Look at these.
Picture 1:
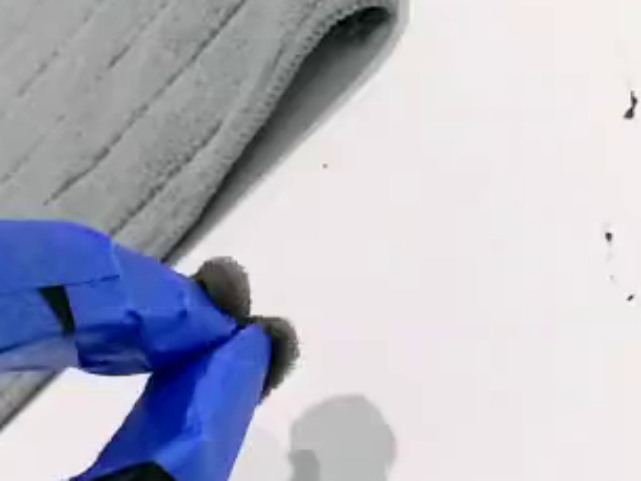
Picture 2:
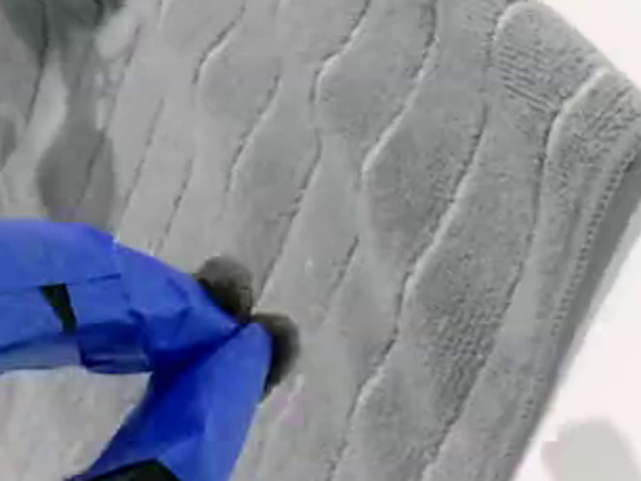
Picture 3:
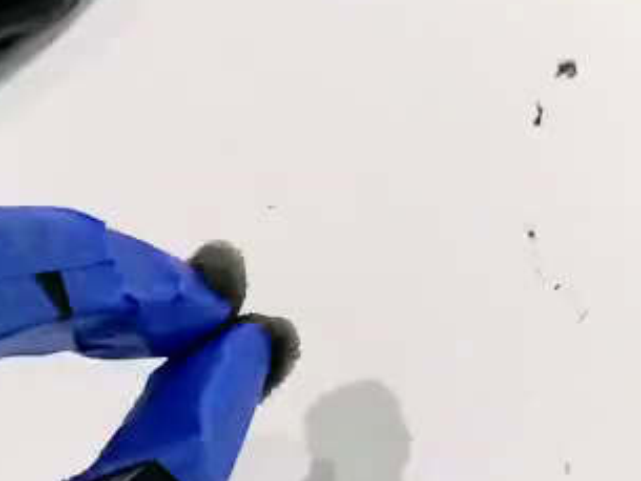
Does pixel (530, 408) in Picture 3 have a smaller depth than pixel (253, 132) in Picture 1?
yes
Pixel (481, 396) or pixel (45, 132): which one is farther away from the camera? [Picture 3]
pixel (45, 132)
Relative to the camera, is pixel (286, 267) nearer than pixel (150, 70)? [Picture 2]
yes
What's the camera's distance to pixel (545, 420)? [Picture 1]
around 5.3 inches
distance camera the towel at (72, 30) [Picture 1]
around 10.3 inches
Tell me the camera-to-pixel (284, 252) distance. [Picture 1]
around 7.1 inches
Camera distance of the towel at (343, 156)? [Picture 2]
around 9.9 inches
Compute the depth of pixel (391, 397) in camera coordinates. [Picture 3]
around 6.1 inches
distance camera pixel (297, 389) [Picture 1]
around 6.6 inches
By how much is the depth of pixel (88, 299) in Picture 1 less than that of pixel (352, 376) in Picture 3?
2.4 inches
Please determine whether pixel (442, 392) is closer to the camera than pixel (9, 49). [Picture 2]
yes
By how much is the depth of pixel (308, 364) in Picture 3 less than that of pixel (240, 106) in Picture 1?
1.1 inches
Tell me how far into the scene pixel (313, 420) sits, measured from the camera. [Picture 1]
around 6.4 inches
